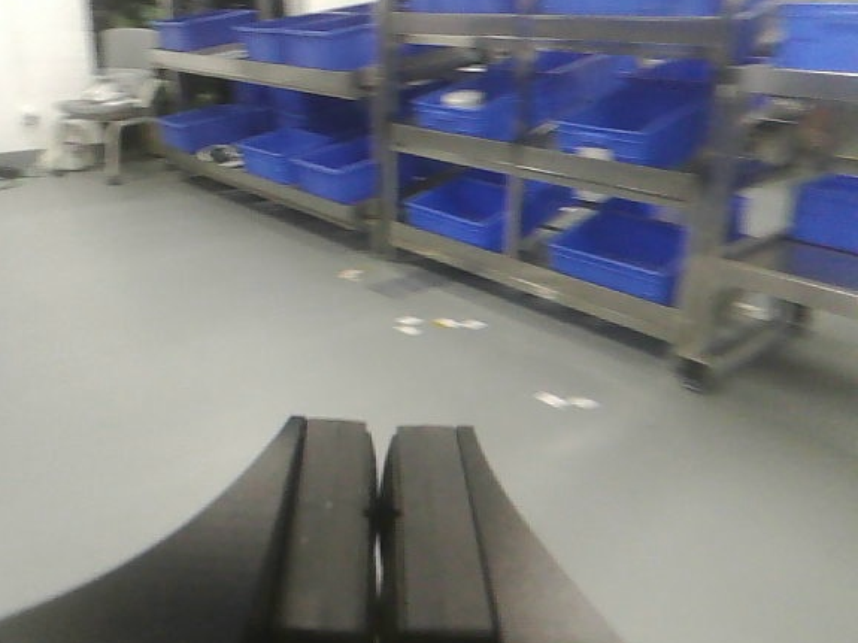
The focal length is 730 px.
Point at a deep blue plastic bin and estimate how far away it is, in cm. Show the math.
Position in the image: (825, 211)
Edges: (825, 176), (825, 246)
Size in the image = 246 - 176 = 70 px
Actual size ≈ 19.4 cm
Depth = focal length * actual size / size in the image = 730 * 19.4 / 70 = 202.3 cm
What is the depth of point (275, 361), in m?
2.17
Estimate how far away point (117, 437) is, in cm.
181.5
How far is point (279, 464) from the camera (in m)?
0.10
